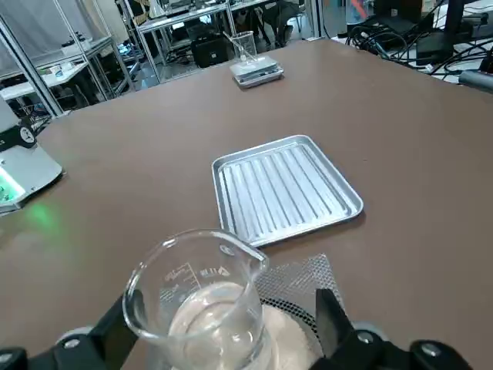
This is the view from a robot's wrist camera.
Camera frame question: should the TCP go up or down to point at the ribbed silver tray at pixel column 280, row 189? up
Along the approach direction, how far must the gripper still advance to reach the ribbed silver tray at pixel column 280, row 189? approx. 330 mm
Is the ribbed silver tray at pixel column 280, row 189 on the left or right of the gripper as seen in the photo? right
